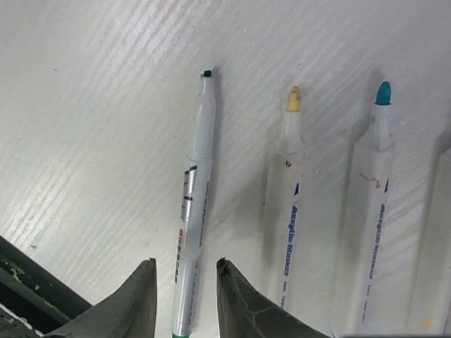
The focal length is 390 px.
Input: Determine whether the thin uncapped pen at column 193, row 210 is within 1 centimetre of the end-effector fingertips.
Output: No.
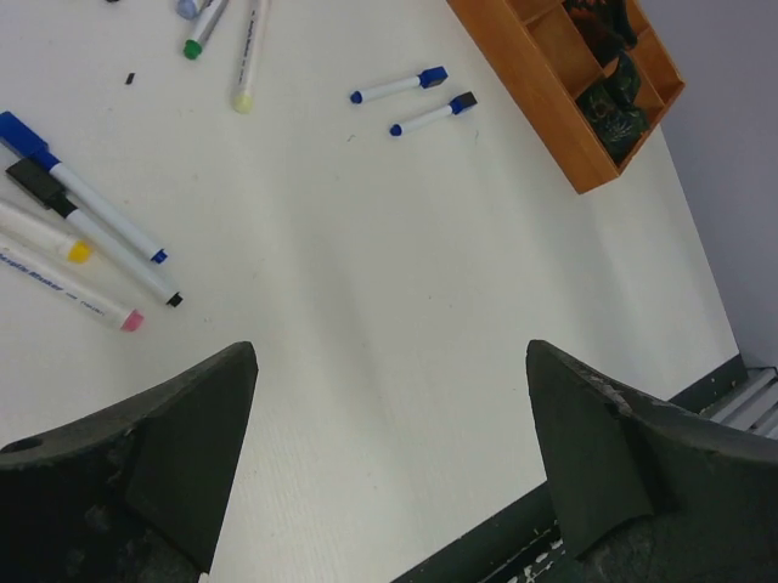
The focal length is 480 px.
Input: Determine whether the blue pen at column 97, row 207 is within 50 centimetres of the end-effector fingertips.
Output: Yes.
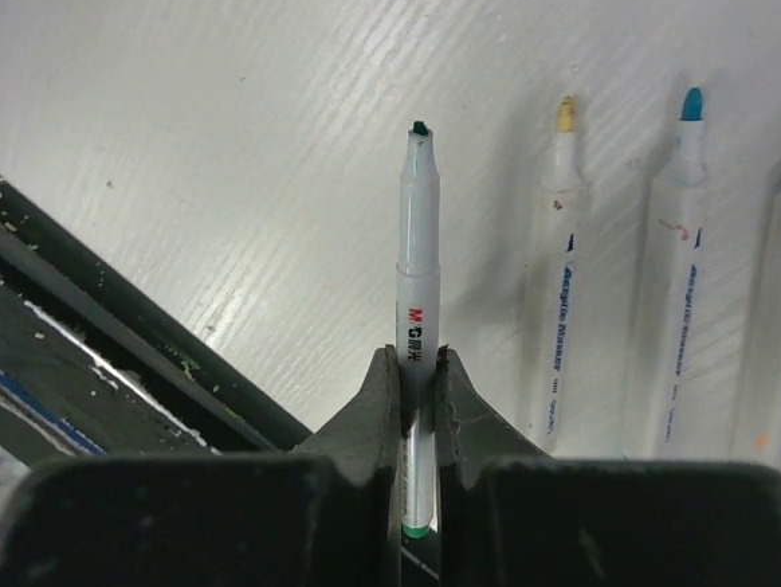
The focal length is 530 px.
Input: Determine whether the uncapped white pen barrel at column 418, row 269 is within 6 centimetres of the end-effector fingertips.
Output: Yes.
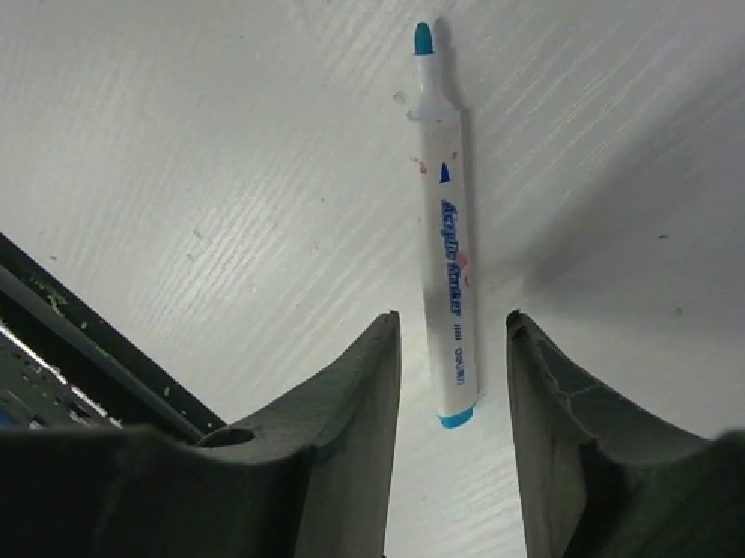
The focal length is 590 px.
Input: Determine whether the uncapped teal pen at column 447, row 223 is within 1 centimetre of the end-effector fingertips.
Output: No.
